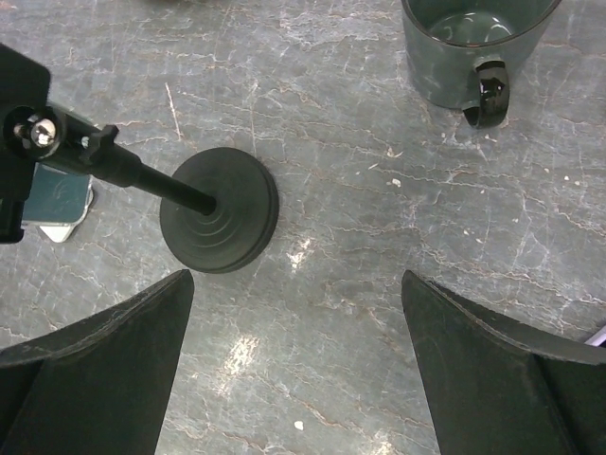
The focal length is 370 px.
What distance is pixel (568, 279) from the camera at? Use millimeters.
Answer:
248 mm.
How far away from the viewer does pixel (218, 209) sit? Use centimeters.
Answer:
31.5 cm.
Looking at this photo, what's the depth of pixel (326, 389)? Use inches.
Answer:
11.1 in.
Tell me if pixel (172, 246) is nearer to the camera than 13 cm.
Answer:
No.
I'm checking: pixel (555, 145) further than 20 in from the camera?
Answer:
No.
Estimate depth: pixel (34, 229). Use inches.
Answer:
15.6 in.
